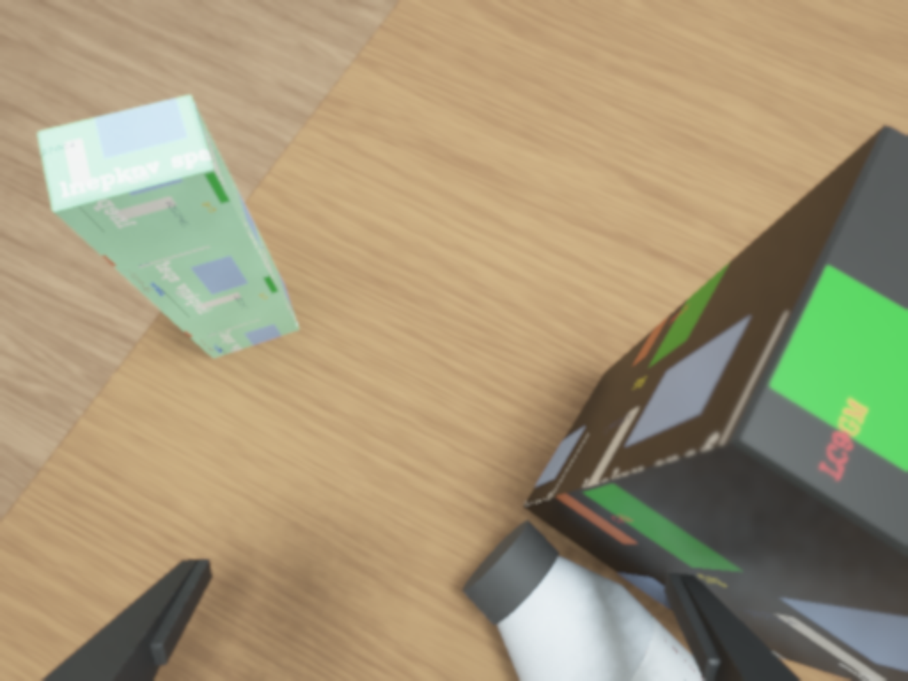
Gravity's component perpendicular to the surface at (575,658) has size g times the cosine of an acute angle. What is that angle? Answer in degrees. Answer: 25°.
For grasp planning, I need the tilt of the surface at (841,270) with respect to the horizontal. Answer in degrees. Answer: 0°.
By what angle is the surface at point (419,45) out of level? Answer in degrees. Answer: 0°.
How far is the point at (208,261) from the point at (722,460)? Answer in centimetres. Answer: 13.7 cm.
